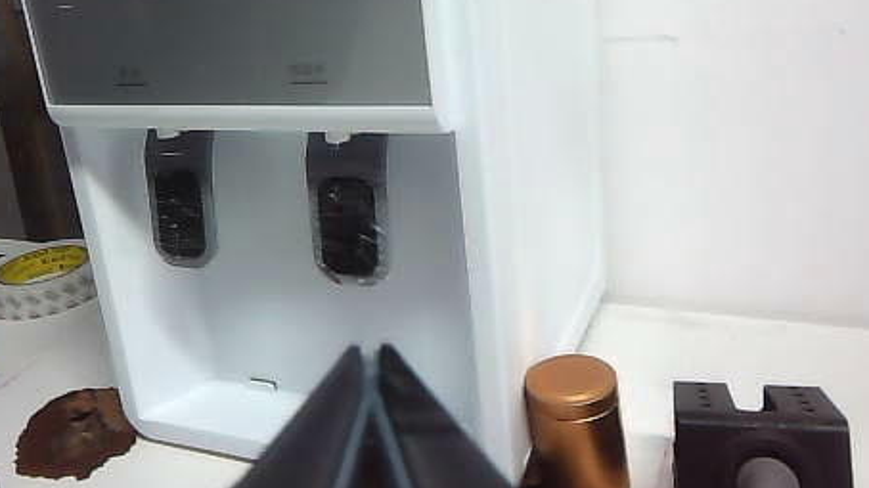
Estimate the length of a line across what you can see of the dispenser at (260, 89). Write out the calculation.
Real span ≈ 34.1 cm
Edge pixels: (46, 100), (597, 73)
Apparent span = √((597 − 46)² + (100 − 73)²) = 552 px
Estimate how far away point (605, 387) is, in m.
0.434
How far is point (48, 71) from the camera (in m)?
0.457
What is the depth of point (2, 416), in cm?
58.9
